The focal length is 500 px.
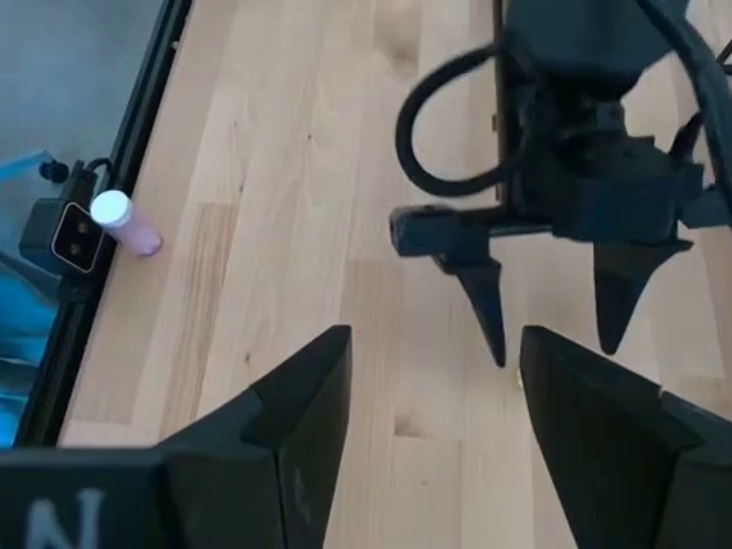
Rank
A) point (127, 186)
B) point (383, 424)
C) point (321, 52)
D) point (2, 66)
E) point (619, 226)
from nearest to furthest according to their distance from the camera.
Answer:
point (619, 226), point (383, 424), point (127, 186), point (321, 52), point (2, 66)

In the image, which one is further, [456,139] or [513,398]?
[456,139]

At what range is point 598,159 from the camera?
0.206 metres

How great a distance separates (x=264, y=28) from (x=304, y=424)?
0.505 metres

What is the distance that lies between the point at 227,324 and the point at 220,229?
0.082 meters

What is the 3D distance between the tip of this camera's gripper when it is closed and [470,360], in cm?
26.0

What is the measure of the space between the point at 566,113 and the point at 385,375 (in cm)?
21.3

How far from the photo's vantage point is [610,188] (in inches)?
7.74

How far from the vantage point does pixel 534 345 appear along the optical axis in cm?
9.9

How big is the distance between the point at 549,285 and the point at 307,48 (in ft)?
1.050

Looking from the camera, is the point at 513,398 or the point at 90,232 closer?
the point at 513,398

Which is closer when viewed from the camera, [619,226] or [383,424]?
[619,226]

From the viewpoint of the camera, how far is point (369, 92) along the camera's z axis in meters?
0.454

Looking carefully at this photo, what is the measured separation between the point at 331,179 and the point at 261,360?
16.1 centimetres

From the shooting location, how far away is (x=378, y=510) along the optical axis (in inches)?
12.82

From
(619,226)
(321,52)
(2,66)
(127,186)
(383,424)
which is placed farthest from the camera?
(2,66)

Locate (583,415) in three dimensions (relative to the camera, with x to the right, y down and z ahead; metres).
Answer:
(0.035, 0.023, 0.078)

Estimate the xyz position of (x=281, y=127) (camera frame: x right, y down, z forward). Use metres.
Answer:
(-0.076, -0.132, 0.444)

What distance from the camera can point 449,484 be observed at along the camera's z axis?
1.078 feet

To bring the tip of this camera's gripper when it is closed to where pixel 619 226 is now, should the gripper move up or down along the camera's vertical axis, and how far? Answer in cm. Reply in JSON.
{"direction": "up", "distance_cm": 3.7}

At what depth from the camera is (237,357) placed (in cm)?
36.9

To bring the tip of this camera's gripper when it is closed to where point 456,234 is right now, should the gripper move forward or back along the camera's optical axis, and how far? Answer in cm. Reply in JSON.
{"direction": "forward", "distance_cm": 13.9}

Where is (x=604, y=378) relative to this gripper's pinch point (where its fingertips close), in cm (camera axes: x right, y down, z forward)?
(2.4, 0.0, -3.0)

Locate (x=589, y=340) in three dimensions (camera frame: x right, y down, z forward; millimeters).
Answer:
(165, 49, 358)

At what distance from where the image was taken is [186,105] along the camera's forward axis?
1.507 ft

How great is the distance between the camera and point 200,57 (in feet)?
1.577

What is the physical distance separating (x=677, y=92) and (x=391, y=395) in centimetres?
37.9
